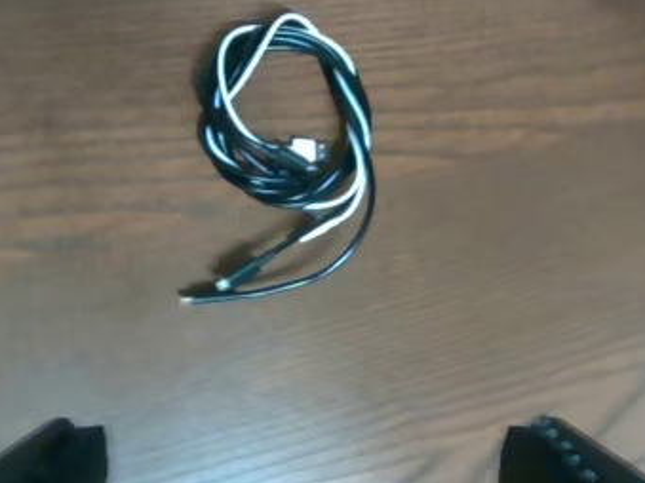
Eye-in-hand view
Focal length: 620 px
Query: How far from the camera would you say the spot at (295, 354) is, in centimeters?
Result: 37.5
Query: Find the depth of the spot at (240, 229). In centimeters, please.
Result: 37.3
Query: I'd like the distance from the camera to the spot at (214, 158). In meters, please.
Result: 0.365
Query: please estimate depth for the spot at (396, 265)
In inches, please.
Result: 15.9
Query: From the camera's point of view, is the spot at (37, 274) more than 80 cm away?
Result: no
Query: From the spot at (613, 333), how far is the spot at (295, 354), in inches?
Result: 9.4
